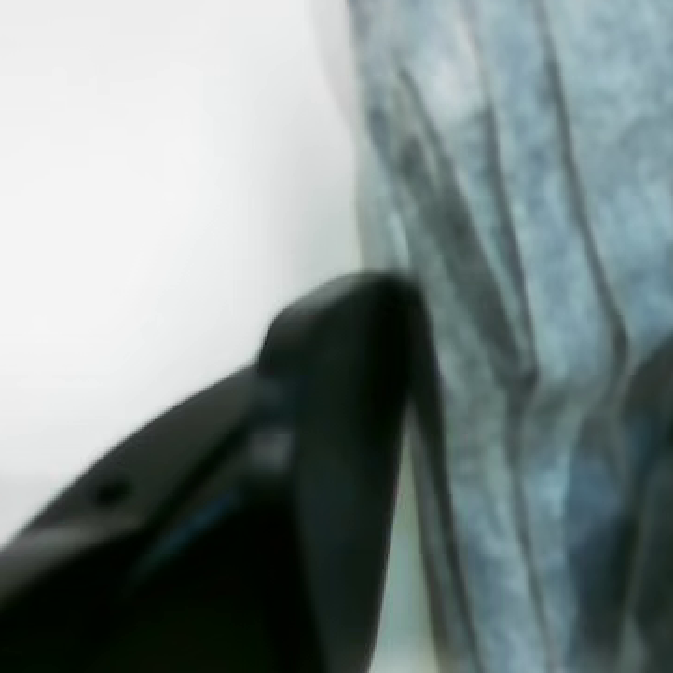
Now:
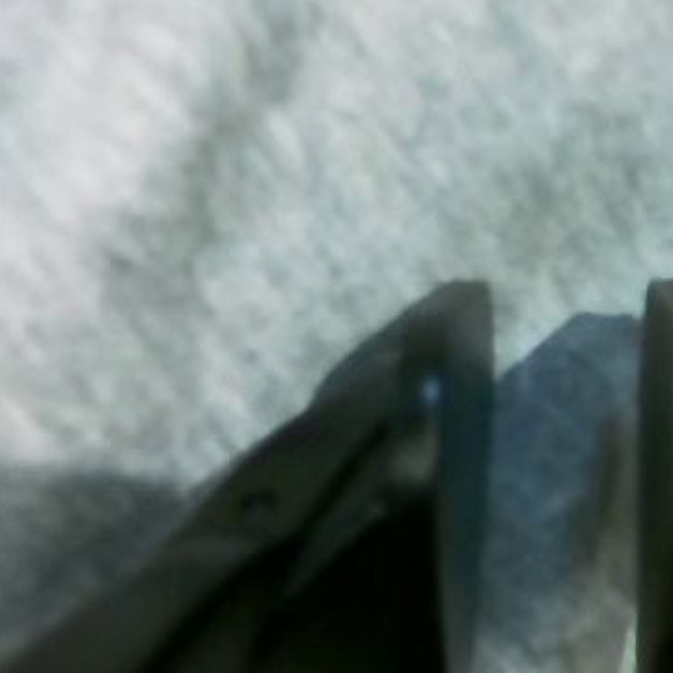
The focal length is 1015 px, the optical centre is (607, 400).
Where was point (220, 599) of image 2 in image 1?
on the gripper
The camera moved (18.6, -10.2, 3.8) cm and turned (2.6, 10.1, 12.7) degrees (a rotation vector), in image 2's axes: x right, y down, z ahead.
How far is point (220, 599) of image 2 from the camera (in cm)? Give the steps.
In image 1: it moves with the camera, so can't triangulate
Depth by eye ≈ 7.2 cm
